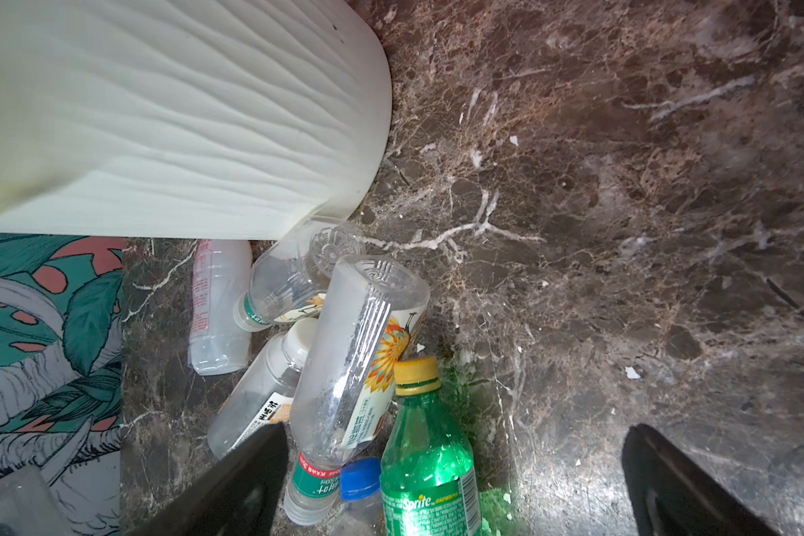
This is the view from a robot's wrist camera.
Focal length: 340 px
In the wrist view, the vertical jog that puts the tool tip in line with the green bottle near (x=428, y=480) is 4.5 inches down.
The estimated depth of the green bottle near (x=428, y=480) from the camera is 7.8 inches.
The side-to-side move that centers the gripper on the green bottle near (x=428, y=480) is 0.6 inches left.
